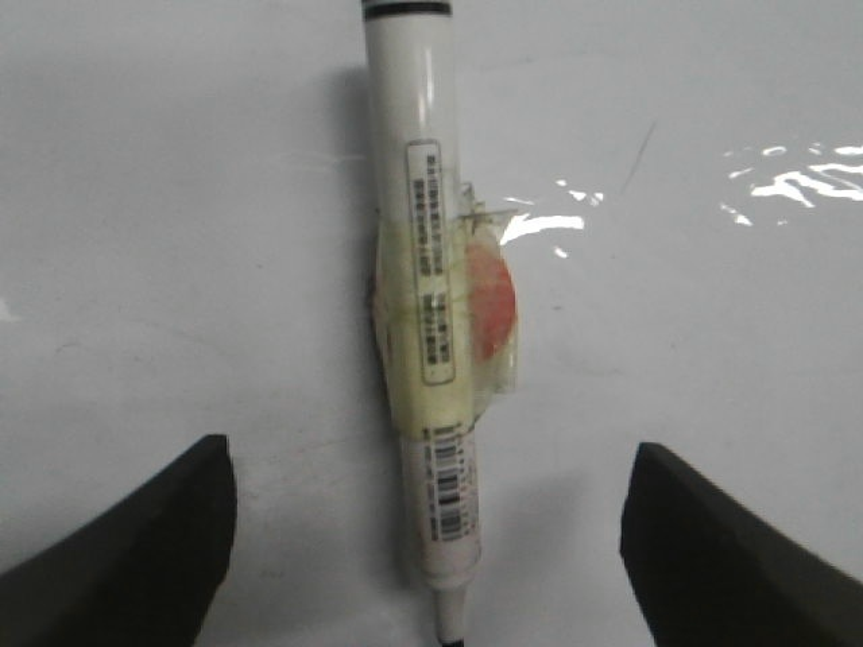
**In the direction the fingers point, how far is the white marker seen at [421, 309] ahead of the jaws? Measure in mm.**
14 mm

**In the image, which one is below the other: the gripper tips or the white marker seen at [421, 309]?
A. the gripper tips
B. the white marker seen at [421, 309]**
A

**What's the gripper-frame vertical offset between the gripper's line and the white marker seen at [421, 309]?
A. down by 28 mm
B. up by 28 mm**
B

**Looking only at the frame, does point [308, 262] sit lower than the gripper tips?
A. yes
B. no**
B

